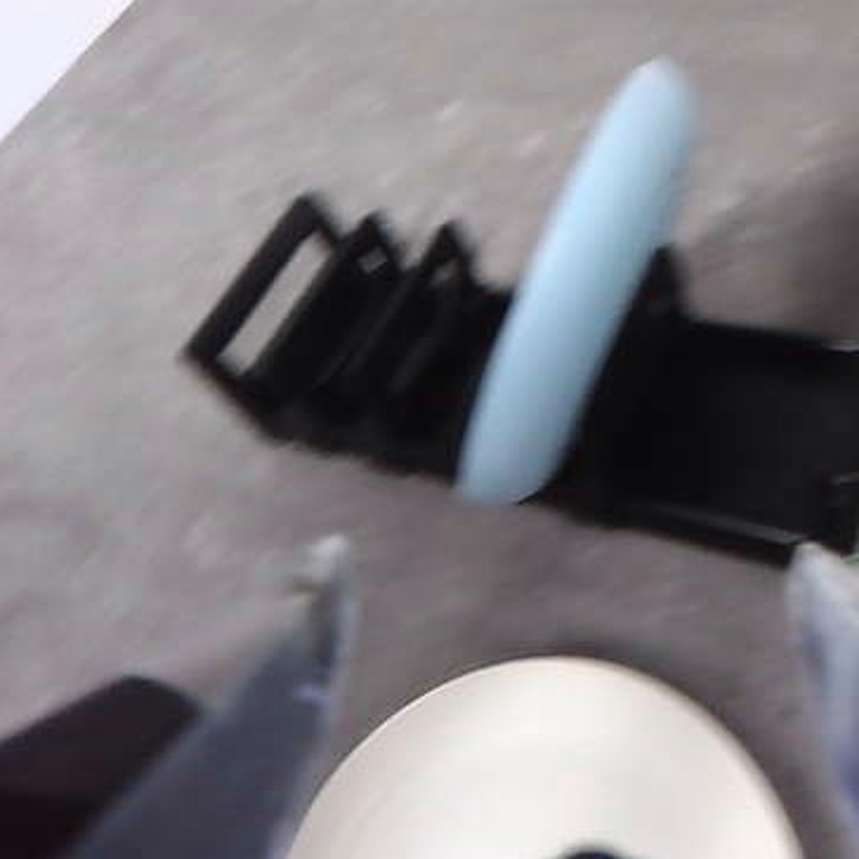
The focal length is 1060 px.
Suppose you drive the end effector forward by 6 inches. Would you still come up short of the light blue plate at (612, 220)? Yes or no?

yes

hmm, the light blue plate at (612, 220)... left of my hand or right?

Pretty sure it's right.

